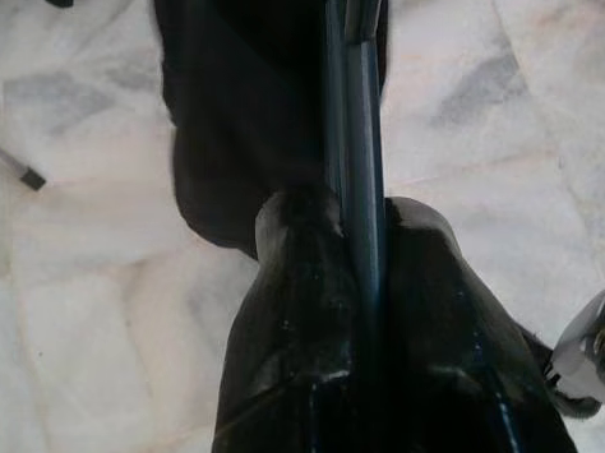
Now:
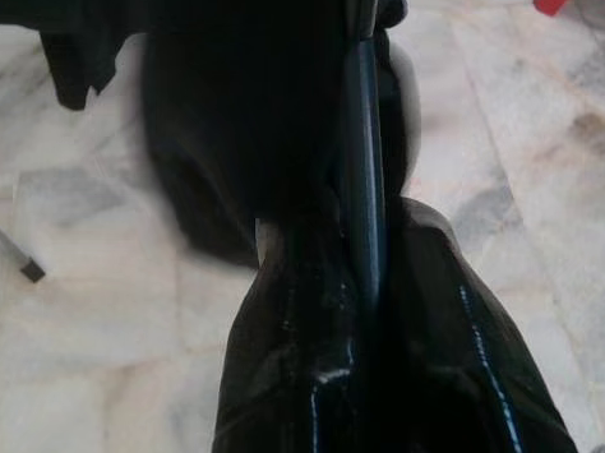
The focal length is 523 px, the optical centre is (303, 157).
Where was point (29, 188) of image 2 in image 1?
[16, 97]
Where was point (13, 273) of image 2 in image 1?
[14, 183]
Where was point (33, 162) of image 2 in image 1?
[15, 70]
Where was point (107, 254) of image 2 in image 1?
[105, 156]
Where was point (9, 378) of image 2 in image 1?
[27, 281]
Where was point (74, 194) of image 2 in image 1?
[62, 99]
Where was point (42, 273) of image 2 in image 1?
[43, 181]
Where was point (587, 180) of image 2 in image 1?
[596, 40]
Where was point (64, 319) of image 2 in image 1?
[71, 222]
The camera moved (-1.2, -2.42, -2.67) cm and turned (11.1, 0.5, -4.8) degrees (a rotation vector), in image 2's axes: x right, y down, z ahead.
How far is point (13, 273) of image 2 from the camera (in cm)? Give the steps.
Same point in image 1: (14, 183)
Lens distortion: small
Without the rotation = (14, 183) rotated by (-11.1, -0.5, 4.8) degrees = (-5, 262)
Parallax in x = -5 − 13 = -18 px
Pixels from centre = -5 − 303 = -308 px
Depth = (focal length × move right − pixels from centre × move ahead) / parallax = (523 × (-1.2) − (-308) × (-2.67)) / (-18) = (-627.6 − 822.36) / (-18) = -1449.96 / (-18) = 80.6 cm
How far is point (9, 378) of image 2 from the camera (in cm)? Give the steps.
Same point in image 1: (27, 281)
Lens distortion: small
Without the rotation = (27, 281) rotated by (-11.1, -0.5, 4.8) degrees = (-11, 369)
Parallax in x = -11 − 9 = -20 px
Pixels from centre = -11 − 303 = -314 px
Depth = (focal length × move right − pixels from centre × move ahead) / parallax = (523 × (-1.2) − (-314) × (-2.67)) / (-20) = (-627.6 − 838.38) / (-20) = -1465.98 / (-20) = 73.3 cm
